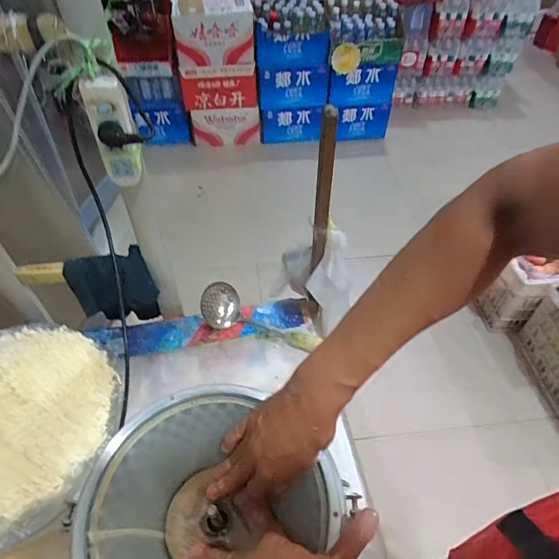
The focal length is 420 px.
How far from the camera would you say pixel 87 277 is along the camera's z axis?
2.901 feet

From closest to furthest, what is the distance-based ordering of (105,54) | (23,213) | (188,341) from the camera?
(105,54), (188,341), (23,213)

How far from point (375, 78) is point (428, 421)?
197.1 cm

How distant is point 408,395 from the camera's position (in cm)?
140.3

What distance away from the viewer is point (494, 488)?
1312mm

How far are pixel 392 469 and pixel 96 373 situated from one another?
3.139 feet

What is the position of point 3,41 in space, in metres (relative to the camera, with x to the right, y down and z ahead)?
(-0.365, -0.314, 0.552)

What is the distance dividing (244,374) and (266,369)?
0.051m

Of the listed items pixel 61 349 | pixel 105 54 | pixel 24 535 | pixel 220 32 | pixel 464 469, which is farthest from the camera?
pixel 220 32

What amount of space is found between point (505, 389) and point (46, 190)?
63.10 inches

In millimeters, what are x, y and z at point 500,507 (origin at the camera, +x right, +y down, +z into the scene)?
(676, 697, 1276)

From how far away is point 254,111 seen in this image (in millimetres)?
2309

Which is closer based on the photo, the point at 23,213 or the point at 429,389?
the point at 23,213

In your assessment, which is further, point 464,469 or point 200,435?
point 464,469

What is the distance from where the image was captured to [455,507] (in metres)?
1.264

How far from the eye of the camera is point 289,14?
79.31 inches

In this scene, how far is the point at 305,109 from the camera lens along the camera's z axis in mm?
2320

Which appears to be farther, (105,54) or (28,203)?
(28,203)

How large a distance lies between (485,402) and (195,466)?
128.0 centimetres

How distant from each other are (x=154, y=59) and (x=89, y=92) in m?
1.831

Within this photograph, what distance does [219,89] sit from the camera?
7.121ft

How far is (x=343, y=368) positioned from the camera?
1.130 feet

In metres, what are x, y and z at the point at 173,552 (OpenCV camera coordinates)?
(-0.104, 0.267, 0.407)
